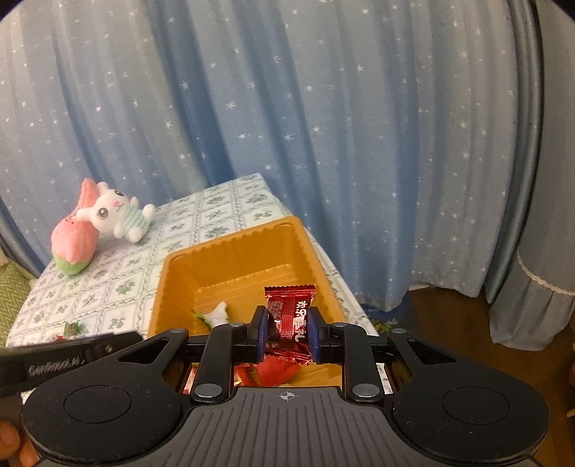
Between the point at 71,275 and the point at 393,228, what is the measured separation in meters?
0.986

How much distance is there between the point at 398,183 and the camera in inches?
30.30

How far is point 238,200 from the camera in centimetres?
62.9

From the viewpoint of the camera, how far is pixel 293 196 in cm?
87.5

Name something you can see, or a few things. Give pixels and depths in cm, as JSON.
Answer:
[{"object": "red packet", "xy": [273, 372], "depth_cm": 24.4}, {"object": "white-green snack", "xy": [216, 313], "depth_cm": 34.2}, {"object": "red foil candy", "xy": [289, 316], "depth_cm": 13.8}, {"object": "tray", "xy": [230, 244], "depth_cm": 38.7}, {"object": "starry blue curtain", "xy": [323, 126], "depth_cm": 72.0}]

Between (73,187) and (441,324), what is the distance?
5.362 ft

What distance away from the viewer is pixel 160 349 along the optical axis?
7.9 centimetres

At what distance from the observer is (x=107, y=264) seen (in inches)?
21.01

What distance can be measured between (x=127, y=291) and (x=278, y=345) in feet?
1.385

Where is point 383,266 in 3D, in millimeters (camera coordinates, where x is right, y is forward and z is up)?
(368, 973, -68)

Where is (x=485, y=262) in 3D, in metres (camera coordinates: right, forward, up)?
(0.844, 0.918, -0.056)

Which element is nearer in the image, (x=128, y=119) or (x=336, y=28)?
(x=336, y=28)

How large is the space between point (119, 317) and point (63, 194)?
80.0 cm

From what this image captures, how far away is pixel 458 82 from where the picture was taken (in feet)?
2.010

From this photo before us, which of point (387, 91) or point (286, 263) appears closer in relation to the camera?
point (286, 263)

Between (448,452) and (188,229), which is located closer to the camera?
(448,452)

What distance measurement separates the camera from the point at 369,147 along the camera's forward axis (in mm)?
720

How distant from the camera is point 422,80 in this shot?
640 mm
